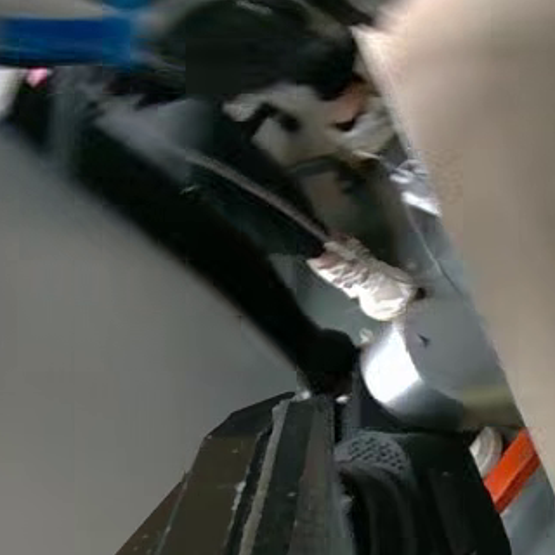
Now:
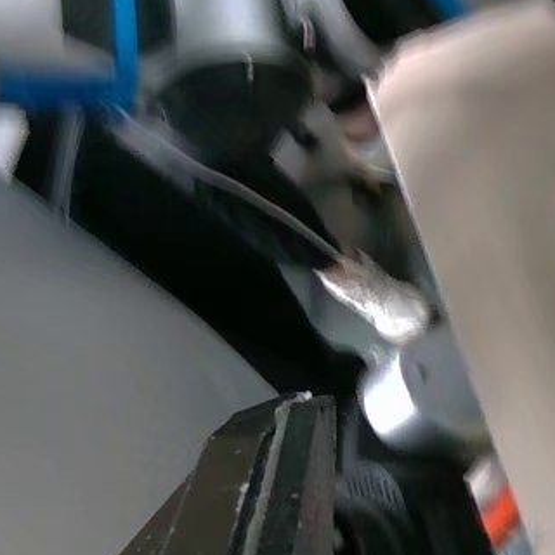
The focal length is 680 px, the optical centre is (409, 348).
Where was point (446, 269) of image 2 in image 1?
[464, 225]
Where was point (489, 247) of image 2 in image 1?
[507, 201]
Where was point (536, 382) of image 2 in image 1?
out of view
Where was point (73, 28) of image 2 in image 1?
out of view
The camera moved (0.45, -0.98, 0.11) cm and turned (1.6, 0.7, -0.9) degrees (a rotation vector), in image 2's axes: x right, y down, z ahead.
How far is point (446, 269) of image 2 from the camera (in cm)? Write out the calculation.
Same point in image 1: (464, 225)
Lens distortion: small
With the camera's turn undone = (464, 225) rotated by (-1.6, -0.7, 0.9) degrees = (457, 245)
Shift in y = 245 − 269 = -24 px
Pixels from centre = 245 − 348 = -103 px
Depth = (focal length × move down − pixels from centre × move ahead) / shift = (680 × (-0.98) − (-103) × 0.11) / (-24) = (-666.4 − (-11.33)) / (-24) = -655.07 / (-24) = 27.3 cm
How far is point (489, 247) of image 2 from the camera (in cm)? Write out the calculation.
Same point in image 1: (507, 201)
Lens distortion: small
With the camera's turn undone = (507, 201) rotated by (-1.6, -0.7, 0.9) degrees = (500, 222)
Shift in y = 222 − 247 = -25 px
Pixels from centre = 222 − 348 = -126 px
Depth = (focal length × move down − pixels from centre × move ahead) / shift = (680 × (-0.98) − (-126) × 0.11) / (-25) = (-666.4 − (-13.86)) / (-25) = -652.54 / (-25) = 26.1 cm
